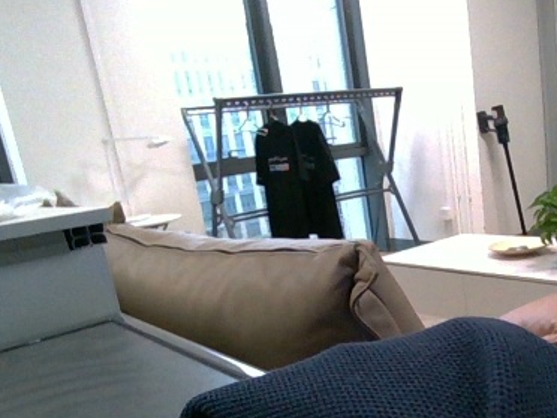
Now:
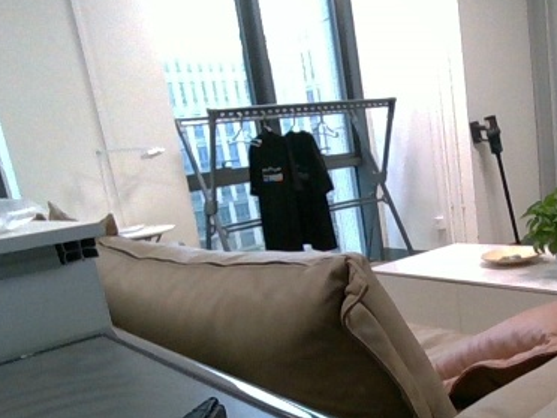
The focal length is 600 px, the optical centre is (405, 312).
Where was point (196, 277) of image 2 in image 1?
[204, 264]
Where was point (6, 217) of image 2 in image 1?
[14, 203]
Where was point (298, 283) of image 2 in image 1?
[307, 270]
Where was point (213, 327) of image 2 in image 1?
[221, 314]
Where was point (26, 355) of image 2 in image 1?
[35, 341]
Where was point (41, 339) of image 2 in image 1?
[50, 324]
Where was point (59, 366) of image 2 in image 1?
[68, 351]
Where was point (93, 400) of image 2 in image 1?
[103, 385]
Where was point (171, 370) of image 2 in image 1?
[181, 356]
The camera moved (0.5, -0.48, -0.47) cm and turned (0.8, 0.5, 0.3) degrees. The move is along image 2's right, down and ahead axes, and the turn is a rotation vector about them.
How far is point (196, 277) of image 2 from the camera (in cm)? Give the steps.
In image 1: (204, 264)
Lens distortion: small
Corrected for the turn = (204, 264) rotated by (-0.8, -0.5, -0.3) degrees = (198, 273)
Parallax in y = 273 - 277 = -4 px, too small to triangulate
Depth by eye ≈ 85.3 cm
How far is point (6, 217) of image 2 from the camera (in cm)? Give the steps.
In image 1: (14, 203)
Lens distortion: too large to triangulate
Depth by eye ≈ 65.5 cm
